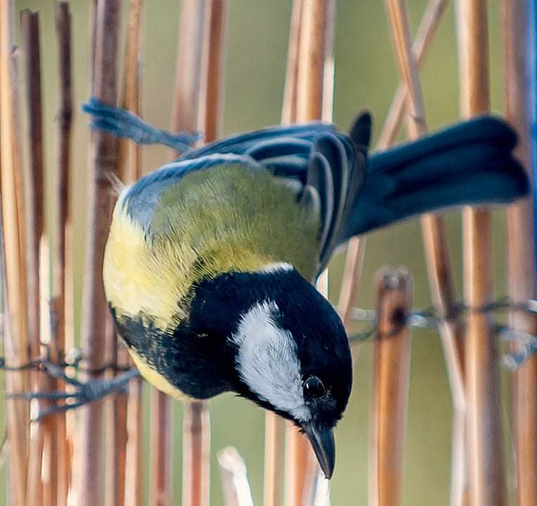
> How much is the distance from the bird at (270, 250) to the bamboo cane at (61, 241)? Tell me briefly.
Estimated: 5.9 cm.
